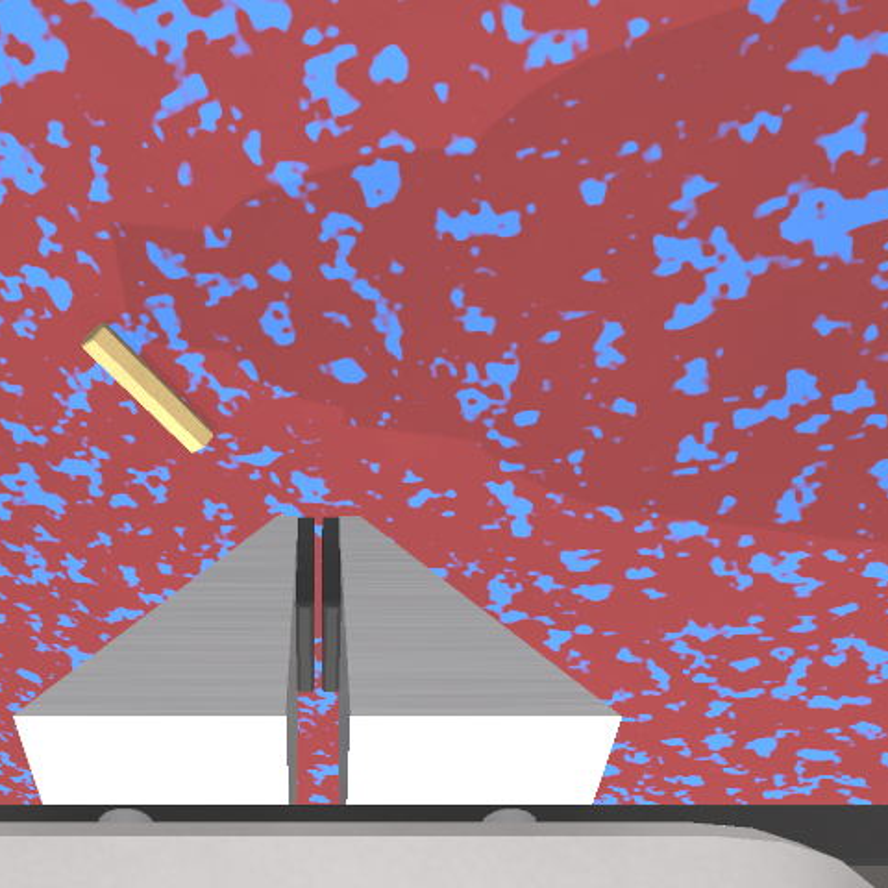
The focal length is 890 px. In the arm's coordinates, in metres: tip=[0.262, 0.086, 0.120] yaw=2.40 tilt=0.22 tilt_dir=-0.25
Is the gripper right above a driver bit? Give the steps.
Driver bit: pixel (147, 387)
Where the gripper would land: (381, 316)
Error right in the picture: about -0.048 m
Error up in the picture: about -0.021 m
Picture right, in the arm's axes = (cos(yaw), sin(yaw)) = (cos(2.40), sin(2.40)) = (-0.737, 0.675)
Picture up, in the arm's axes = (-sin(yaw), cos(yaw)) = (-0.675, -0.737)
Move = error right * picture right + error up * picture up = -0.048 * (-0.737, 0.675) + (-0.021) * (-0.675, -0.737) = (0.050, -0.017) m
Target = tip + move = (0.262, 0.086) + (0.050, -0.017) = (0.312, 0.069) m
Distance to move = sqrt(0.050^2 + (-0.017)^2) = 0.053 m
Lined up (within 0.02 m)? 0.053 >= 0.02, so no
